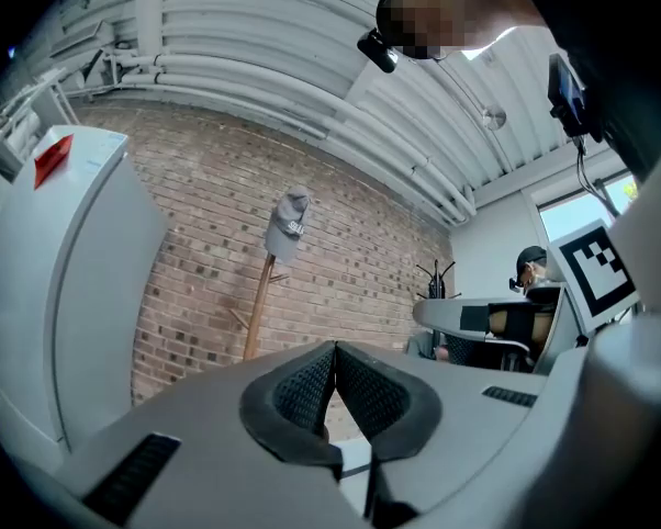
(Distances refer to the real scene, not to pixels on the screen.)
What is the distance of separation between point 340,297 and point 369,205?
844 millimetres

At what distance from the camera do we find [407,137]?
127.8 cm

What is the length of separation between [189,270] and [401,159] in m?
1.812

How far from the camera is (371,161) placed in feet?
4.319

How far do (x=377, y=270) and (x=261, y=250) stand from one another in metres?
0.836

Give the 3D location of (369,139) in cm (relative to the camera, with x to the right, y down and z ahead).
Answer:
(31.1, -100.6, 112.3)

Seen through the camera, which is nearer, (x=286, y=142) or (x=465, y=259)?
(x=286, y=142)

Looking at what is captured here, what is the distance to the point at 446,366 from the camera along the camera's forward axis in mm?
66

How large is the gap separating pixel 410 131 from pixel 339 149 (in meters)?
0.722

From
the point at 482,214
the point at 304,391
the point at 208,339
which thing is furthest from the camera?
the point at 482,214

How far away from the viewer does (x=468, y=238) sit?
180.5 centimetres

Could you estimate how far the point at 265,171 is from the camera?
999 mm

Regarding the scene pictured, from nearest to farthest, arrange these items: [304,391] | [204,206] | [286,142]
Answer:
[304,391] < [204,206] < [286,142]

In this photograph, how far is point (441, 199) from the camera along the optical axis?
1.519m

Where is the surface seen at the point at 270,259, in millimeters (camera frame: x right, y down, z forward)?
(-212, -17, 568)

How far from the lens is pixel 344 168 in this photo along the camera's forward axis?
1.344 meters

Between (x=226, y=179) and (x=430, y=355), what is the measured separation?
1.835 metres

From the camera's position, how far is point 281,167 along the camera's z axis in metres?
1.064

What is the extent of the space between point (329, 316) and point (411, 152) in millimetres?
1427

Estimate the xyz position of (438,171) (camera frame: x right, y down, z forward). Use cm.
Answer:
(100.1, -86.2, 124.5)

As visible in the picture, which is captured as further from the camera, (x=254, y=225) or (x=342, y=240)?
(x=342, y=240)

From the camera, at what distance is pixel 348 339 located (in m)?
1.015

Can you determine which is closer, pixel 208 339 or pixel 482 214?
pixel 208 339
